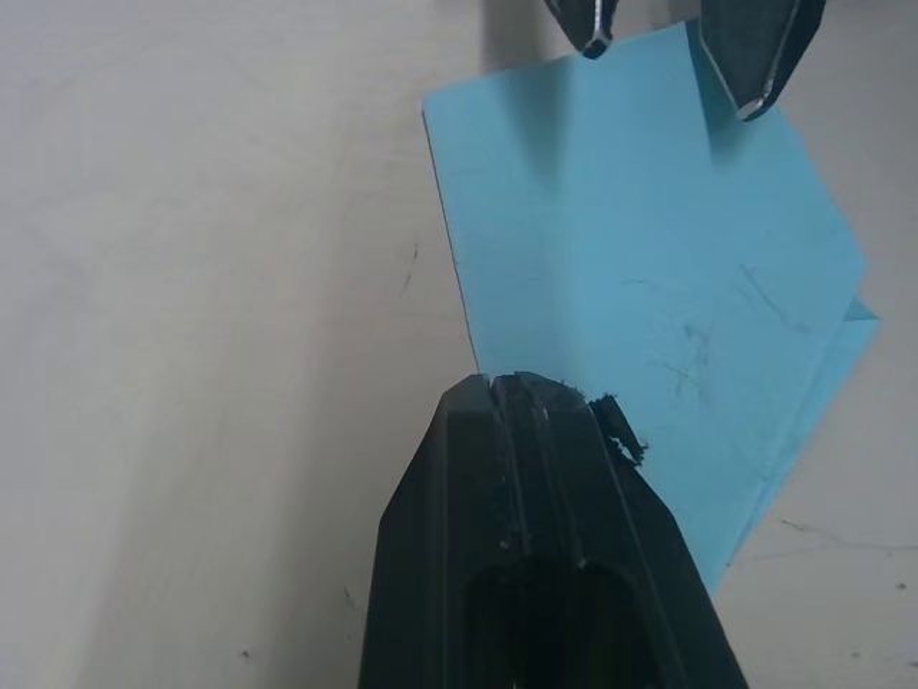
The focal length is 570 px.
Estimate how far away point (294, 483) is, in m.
0.097
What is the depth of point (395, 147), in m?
0.128
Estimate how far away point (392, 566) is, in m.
0.061
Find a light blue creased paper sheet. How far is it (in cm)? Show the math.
Location: (657, 254)
Edge pixels: (466, 83), (818, 420)
Apparent size = √((818 - 466)² + (420 - 83)²) = 487 px
True size ≈ 9.9 cm
Distance from the camera = focal length × true size / apparent size = 570 × 9.9 / 487 = 11.6 cm
